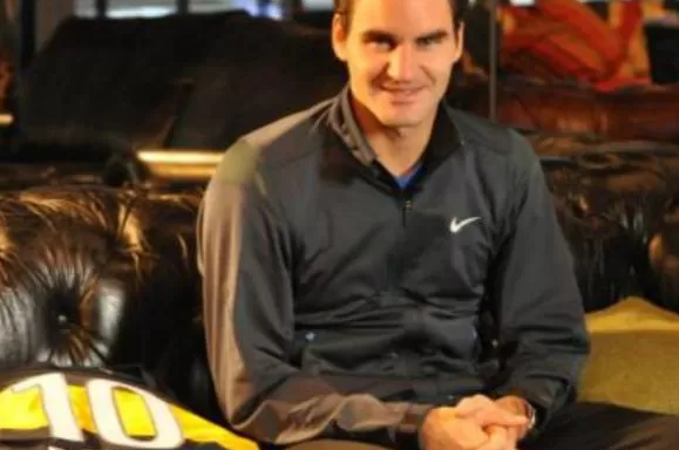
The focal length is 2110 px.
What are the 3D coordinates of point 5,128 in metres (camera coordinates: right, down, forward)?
(-1.03, -0.30, 6.51)

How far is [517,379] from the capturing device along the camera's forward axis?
3189mm

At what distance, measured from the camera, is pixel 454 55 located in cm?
324

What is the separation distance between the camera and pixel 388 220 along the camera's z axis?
3197mm

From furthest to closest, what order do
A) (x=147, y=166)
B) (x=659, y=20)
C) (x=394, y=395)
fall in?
(x=659, y=20) → (x=147, y=166) → (x=394, y=395)

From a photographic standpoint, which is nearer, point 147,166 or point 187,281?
point 187,281

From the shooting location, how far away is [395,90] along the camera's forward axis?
315 centimetres

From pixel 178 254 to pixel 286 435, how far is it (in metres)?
0.55

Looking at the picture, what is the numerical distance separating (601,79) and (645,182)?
4.84 metres

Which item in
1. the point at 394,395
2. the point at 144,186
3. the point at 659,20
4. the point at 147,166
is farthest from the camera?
the point at 659,20

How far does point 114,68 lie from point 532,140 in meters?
2.37

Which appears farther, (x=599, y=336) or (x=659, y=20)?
(x=659, y=20)

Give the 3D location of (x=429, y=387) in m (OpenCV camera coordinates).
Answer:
(0.14, 0.24, 3.18)

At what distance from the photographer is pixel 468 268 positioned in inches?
128

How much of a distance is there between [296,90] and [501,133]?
97.0 inches

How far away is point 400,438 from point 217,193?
471 millimetres

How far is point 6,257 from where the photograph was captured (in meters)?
3.41

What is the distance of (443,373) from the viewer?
3.22m

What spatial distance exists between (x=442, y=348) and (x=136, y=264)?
0.56 metres

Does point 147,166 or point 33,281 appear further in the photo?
point 147,166

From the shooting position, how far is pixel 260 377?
307cm

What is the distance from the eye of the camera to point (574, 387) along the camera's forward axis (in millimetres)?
3269

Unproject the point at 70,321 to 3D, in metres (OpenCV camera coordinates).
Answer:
(-0.44, 0.16, 3.44)
